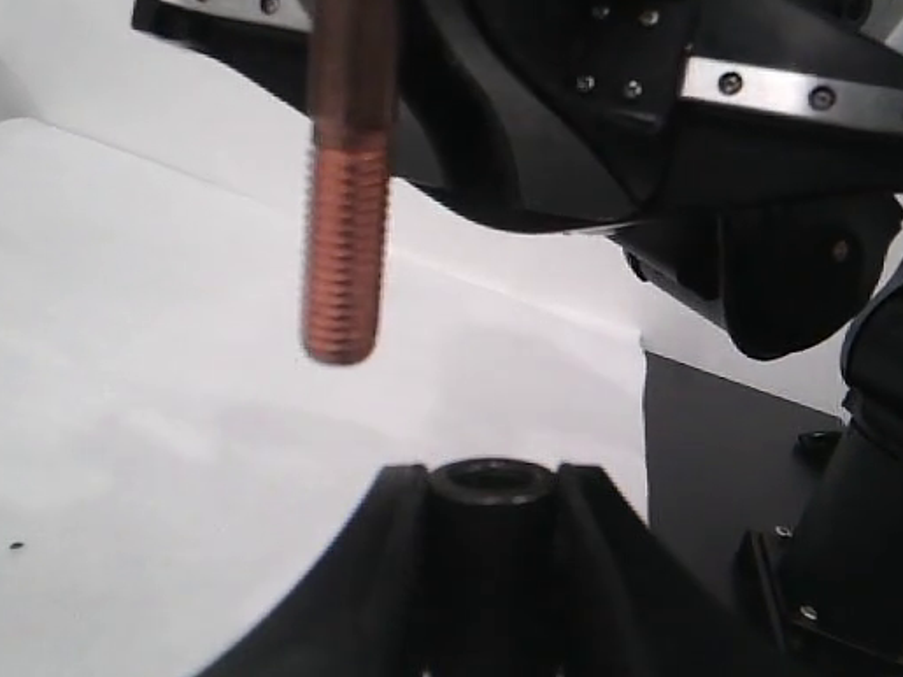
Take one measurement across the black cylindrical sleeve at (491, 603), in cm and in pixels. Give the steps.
Physical span ≈ 1.5 cm
Endpoints: (428, 603), (554, 603)
Apparent span = 554 − 428 = 126 px
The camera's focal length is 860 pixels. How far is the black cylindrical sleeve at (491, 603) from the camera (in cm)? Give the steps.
Distance = focal length × physical span ÷ apparent span = 860 × 1.5 ÷ 126 = 10.2 cm
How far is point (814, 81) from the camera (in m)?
0.145
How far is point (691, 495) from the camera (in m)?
0.501
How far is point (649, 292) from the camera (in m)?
0.737
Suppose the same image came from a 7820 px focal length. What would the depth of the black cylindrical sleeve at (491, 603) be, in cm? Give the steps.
Distance = focal length × physical span ÷ apparent span = 7820 × 1.5 ÷ 126 = 93.1 cm
